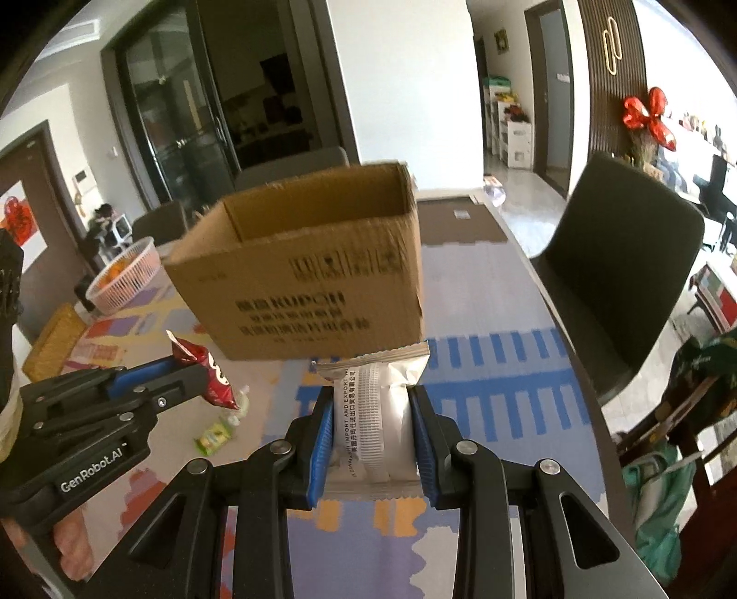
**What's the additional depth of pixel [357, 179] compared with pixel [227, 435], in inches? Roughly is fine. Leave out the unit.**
2

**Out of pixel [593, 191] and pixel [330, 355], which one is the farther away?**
pixel [593, 191]

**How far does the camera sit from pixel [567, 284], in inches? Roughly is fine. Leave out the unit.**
24

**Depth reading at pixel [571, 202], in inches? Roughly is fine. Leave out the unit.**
21

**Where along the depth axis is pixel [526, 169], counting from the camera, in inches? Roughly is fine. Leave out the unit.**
107

